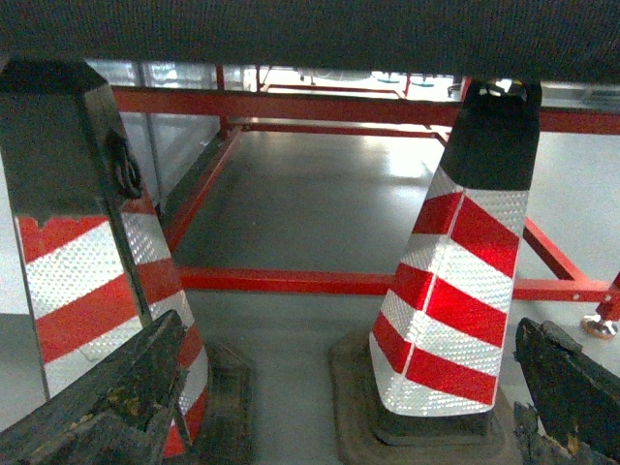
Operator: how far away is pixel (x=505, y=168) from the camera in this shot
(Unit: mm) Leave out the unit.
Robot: 502
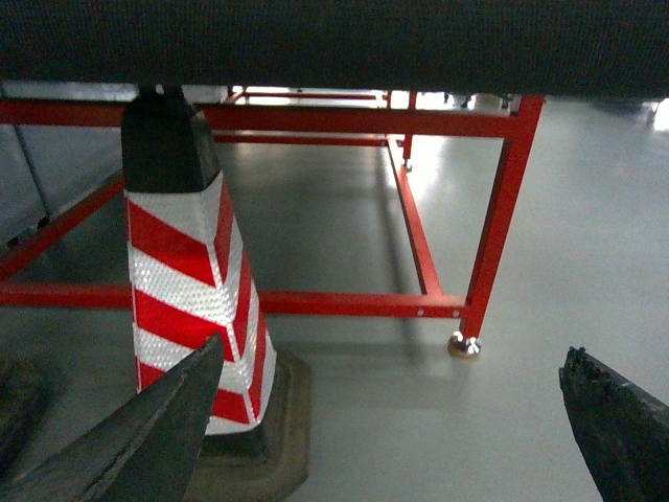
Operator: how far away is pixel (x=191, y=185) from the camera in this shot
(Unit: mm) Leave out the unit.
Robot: 516
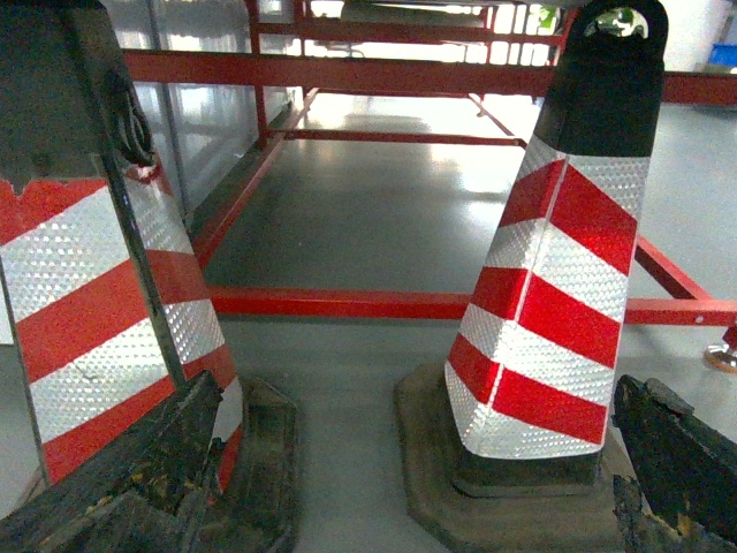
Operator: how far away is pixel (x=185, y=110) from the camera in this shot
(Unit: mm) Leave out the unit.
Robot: 1221
